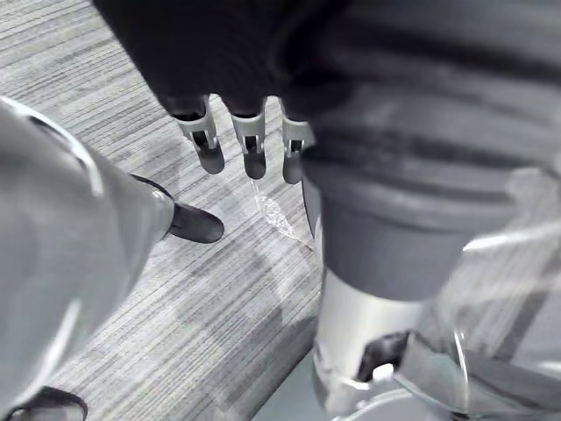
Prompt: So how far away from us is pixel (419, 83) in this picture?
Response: Close to 4.3 cm.

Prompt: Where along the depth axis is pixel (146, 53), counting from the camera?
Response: Approximately 6.4 cm.

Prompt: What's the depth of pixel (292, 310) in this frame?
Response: About 62.2 cm from the camera.

